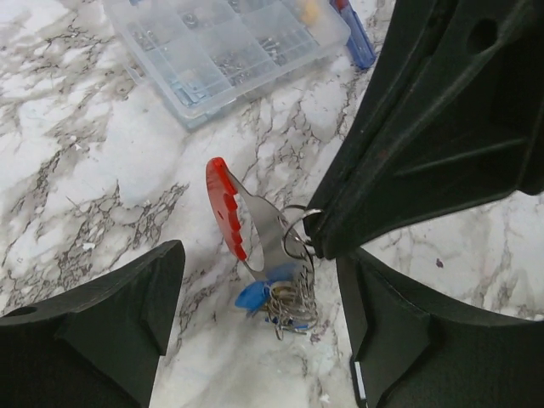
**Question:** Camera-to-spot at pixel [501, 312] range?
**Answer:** About 13.2 inches from the camera.

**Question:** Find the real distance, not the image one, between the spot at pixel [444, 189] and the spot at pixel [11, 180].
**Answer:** Around 11.9 inches, point to point.

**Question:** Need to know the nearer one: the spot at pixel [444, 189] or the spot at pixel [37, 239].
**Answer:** The spot at pixel [444, 189], I think.

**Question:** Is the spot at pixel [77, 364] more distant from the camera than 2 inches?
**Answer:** Yes.

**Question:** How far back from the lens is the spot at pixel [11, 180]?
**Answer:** The spot at pixel [11, 180] sits about 10.2 inches away.

